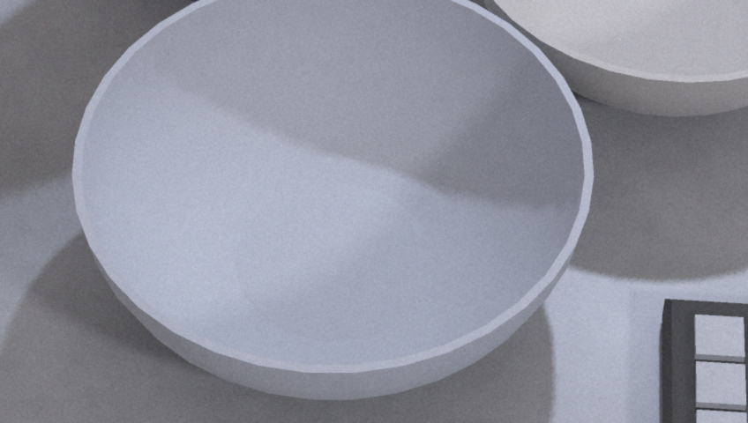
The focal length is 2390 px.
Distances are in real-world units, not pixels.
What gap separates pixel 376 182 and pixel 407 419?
0.319 feet

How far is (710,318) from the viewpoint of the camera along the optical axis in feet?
2.60

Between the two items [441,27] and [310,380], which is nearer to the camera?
[310,380]

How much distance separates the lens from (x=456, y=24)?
0.83m

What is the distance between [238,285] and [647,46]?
0.18 metres

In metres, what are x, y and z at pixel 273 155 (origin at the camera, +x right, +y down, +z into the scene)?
(-0.035, -0.020, 0.847)

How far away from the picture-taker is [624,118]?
86.9 centimetres

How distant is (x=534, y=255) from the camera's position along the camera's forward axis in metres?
0.80

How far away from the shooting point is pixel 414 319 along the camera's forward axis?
31.77 inches

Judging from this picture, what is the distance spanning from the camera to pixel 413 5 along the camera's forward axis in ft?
2.73

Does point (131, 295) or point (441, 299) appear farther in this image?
point (441, 299)

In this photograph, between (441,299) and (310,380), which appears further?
(441,299)

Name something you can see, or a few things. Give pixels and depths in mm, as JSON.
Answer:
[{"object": "bowl", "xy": [332, 189], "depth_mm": 843}]

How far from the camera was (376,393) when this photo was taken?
0.75 meters

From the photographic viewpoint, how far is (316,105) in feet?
2.79

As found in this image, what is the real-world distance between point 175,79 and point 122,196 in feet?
0.16

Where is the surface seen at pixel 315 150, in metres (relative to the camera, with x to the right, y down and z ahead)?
(-0.021, -0.022, 0.850)

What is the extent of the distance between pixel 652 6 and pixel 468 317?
0.17m
